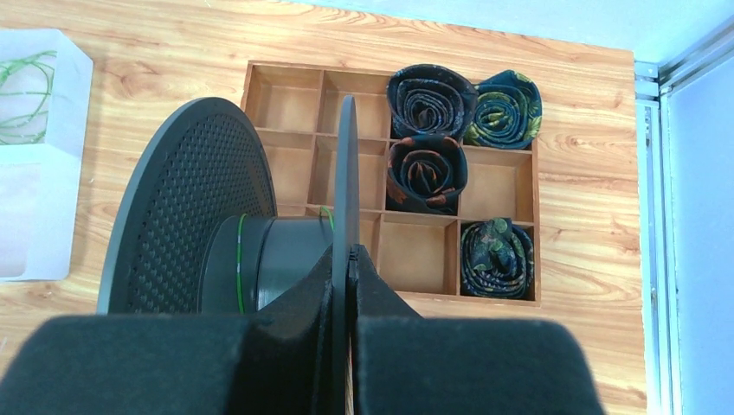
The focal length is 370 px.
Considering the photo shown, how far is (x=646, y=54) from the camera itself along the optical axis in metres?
0.522

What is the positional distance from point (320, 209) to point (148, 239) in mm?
293

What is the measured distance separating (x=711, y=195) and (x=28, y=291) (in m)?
0.828

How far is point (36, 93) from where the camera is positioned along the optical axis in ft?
1.531

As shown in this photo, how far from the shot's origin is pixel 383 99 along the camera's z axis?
48.5 cm

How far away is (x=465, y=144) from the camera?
17.12 inches

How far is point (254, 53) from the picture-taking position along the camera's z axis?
1.637 ft

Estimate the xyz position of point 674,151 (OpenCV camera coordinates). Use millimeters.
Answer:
(444, -76, 525)

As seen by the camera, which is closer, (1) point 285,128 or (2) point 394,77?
(2) point 394,77

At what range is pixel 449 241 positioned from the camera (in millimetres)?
429

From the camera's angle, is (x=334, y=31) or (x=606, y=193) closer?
(x=606, y=193)

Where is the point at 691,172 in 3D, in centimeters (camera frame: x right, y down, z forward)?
(44.3, -4.4, 49.7)

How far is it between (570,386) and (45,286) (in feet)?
1.804

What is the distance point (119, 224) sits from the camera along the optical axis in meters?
0.108

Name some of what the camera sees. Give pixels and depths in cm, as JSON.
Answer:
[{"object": "big black plastic spool", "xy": [186, 208], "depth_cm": 14.0}, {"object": "wooden compartment tray", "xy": [295, 68], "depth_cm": 44.4}]

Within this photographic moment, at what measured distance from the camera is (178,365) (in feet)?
0.101

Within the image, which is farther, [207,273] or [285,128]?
[285,128]

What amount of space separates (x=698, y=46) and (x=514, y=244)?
39.2 cm
